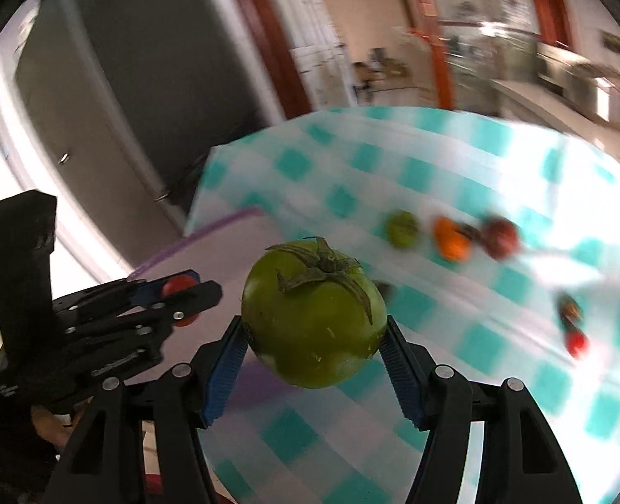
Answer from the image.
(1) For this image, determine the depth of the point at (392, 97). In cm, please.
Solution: The depth is 313.0 centimeters.
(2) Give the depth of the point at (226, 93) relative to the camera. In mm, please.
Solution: Maybe 872 millimeters.
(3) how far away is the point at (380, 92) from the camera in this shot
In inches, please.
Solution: Close to 137.8 inches.
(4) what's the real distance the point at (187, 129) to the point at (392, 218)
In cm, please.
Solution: Best guess: 70.0 centimeters.
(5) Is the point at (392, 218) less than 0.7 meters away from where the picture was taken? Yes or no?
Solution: Yes.
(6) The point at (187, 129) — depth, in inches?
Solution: Looks like 27.2 inches.
